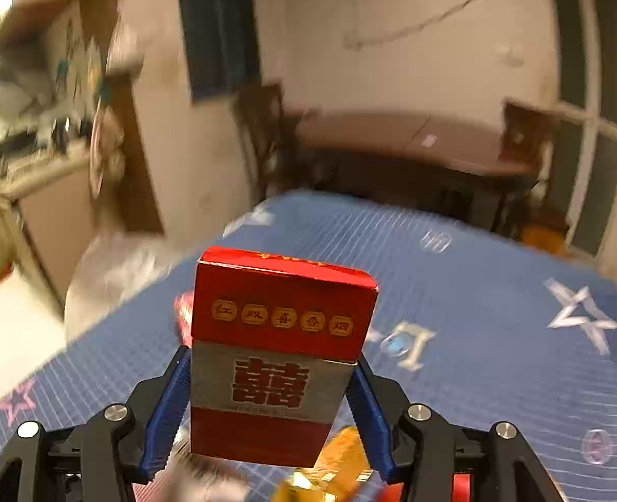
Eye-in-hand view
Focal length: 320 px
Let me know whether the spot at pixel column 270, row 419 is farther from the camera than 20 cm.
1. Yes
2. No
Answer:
2
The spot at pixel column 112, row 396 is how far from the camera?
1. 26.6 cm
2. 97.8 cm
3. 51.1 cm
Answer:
1
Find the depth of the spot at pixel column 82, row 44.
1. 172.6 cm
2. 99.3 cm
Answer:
2
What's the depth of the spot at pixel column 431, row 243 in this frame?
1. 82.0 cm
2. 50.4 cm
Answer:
2
